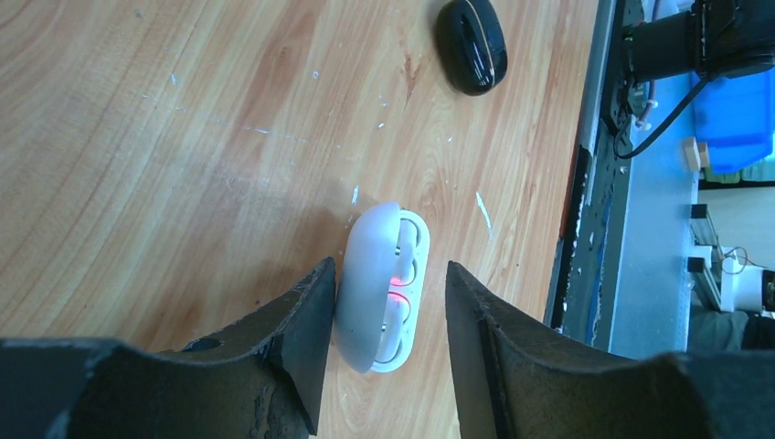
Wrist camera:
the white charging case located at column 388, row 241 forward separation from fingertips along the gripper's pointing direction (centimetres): 0.5
